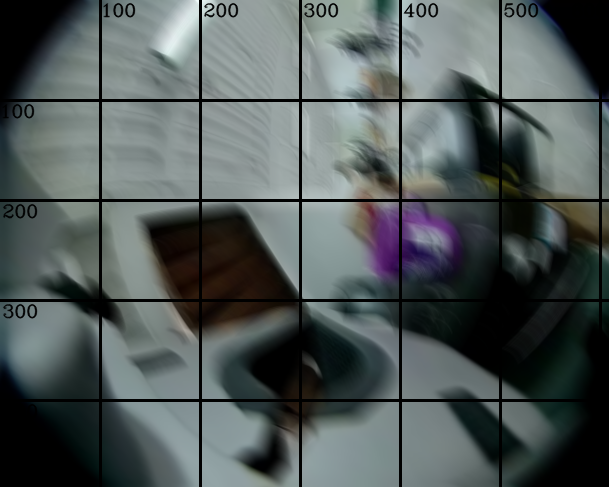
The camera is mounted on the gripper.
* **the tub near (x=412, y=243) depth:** 0.24 metres
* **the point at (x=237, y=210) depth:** 1.81 metres
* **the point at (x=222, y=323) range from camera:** 1.00 metres
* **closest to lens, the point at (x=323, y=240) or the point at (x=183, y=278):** the point at (x=183, y=278)
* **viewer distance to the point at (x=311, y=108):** 3.54 metres
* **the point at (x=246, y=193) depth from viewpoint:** 1.72 metres
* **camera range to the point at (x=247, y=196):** 1.74 metres
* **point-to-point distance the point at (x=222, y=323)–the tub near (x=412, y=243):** 1.37 metres
